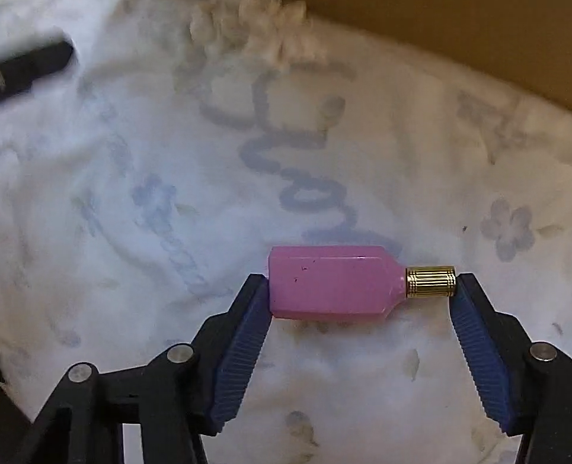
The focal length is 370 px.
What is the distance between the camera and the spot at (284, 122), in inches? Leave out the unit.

6.1

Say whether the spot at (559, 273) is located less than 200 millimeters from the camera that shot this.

yes

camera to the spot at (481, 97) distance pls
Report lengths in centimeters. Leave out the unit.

12.6

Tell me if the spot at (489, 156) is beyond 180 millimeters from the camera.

no

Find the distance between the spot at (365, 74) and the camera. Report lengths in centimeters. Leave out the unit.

14.3

